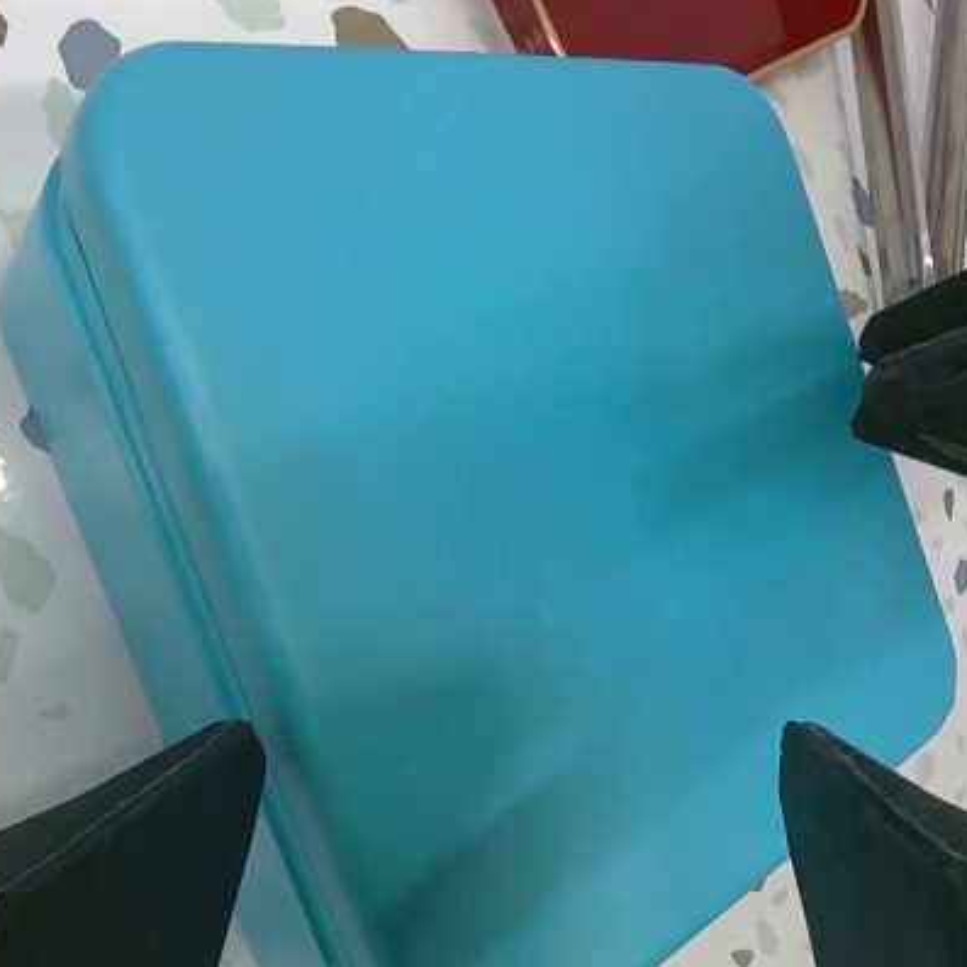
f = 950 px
Looking down the gripper's axis, how far ahead of the tips is the lid at (481, 330)? Reply in plain English.
=> 7.1 cm or so.
The lid at (481, 330) sideways from the fingers: how far? Reply in plain English.
=> It's 0.7 cm to the left.
